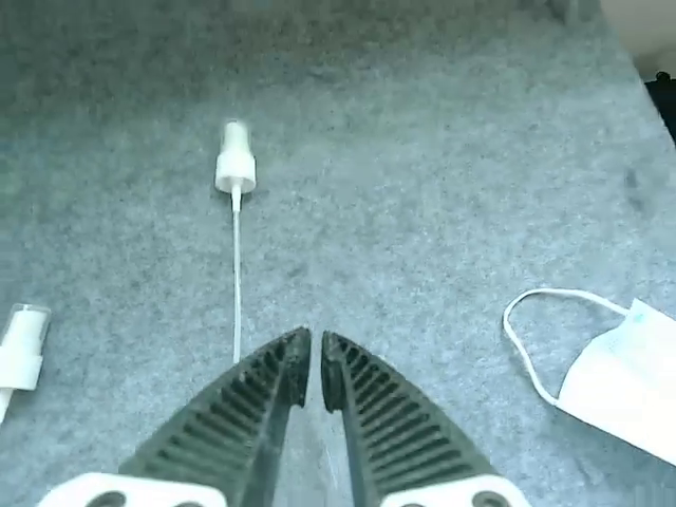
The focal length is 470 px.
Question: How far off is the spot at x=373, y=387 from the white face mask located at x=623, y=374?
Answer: Roughly 24.5 cm.

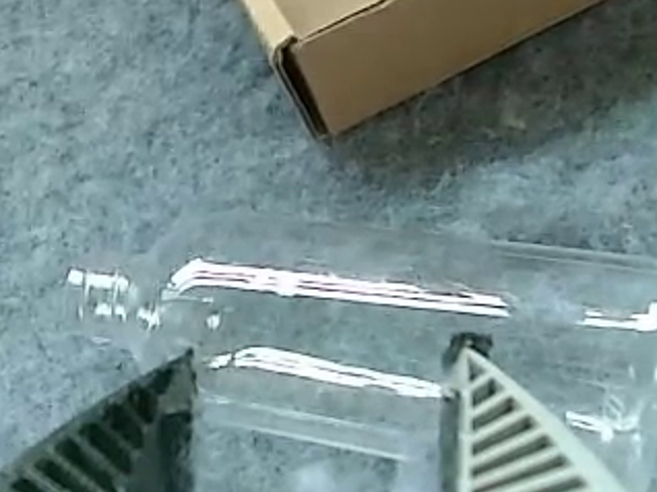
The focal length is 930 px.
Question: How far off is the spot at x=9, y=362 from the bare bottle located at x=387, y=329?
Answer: Roughly 8.8 cm.

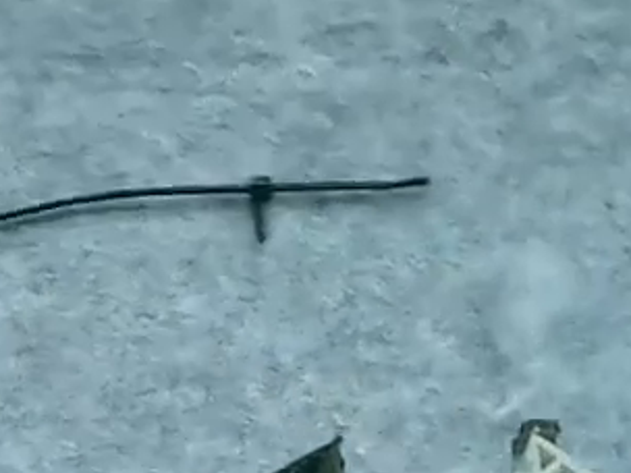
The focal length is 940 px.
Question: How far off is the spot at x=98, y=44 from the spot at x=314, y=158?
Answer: Roughly 5.0 cm.

